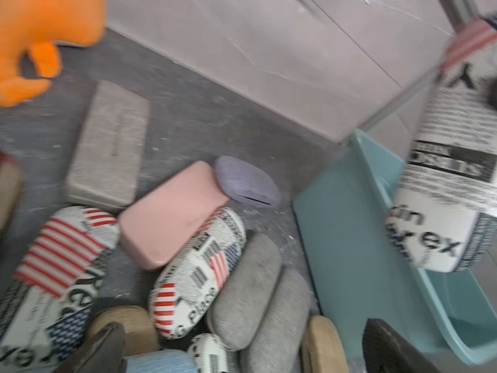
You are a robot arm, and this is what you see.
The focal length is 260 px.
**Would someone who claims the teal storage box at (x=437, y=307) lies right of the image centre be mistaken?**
no

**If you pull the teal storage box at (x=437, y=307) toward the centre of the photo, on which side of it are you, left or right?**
left

